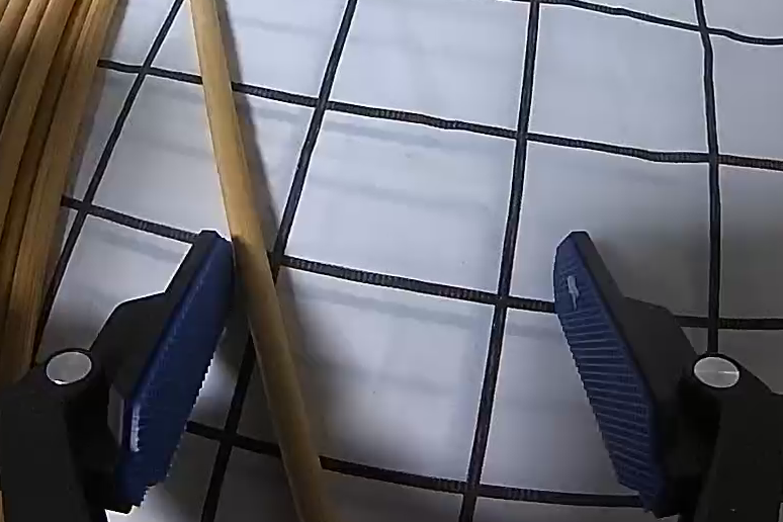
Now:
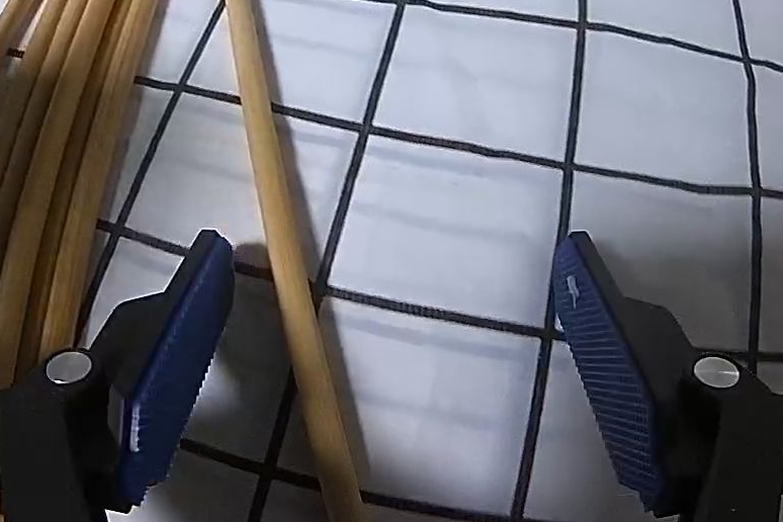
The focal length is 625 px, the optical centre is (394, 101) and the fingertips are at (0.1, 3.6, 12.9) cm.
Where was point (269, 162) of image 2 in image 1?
[229, 139]
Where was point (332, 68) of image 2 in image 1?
[291, 46]
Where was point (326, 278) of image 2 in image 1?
[282, 249]
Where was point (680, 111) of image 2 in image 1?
[637, 82]
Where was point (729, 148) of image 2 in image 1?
[688, 116]
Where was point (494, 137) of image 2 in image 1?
[448, 108]
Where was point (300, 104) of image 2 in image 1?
[260, 82]
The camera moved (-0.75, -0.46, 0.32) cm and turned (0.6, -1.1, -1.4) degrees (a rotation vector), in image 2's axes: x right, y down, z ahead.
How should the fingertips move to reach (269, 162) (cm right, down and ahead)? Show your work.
Match in image 1: (229, 139)
Lens distortion: too large to triangulate
Depth by eye ≈ 13.4 cm
Right of the camera = (x − centre x) × depth / focal length = (269 − 394) × 13.4 / 625 = -2.7 cm
Down from the camera = (y − centre y) × depth / focal length = (162 − 101) × 13.4 / 625 = 1.3 cm
From the fingertips = (right, down, depth) − fingertips = (-2.7, 1.3, 13.4) − (0.1, 3.6, 12.9) = (-2.8, -2.3, 0.5) cm
Between the fingers? no
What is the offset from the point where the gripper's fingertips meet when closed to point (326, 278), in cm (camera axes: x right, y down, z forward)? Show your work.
Match in image 1: (282, 249)
Lens distortion: small
Corrected for the turn = (282, 249) rotated by (-0.6, 1.1, 1.4) degrees = (290, 253)
Disparity in x = 290 − 326 = -36 px
Pixels from centre = 290 − 394 = -104 px
Depth = (focal length × move right − pixels from centre × move ahead) / disparity = (625 × (-0.75) − (-104) × 0.32) / (-36) = (-468.75 − (-33.28)) / (-36) = -435.47 / (-36) = 12.1 cm
Right of the camera = (x − centre x) × depth / focal length = (326 − 394) × 12.1 / 625 = -1.3 cm
Down from the camera = (y − centre y) × depth / focal length = (278 − 101) × 12.1 / 625 = 3.4 cm
From the fingertips = (right, down, depth) − fingertips = (-1.3, 3.4, 12.1) − (0.1, 3.6, 12.9) = (-1.4, -0.2, -0.8) cm
Between the fingers? yes
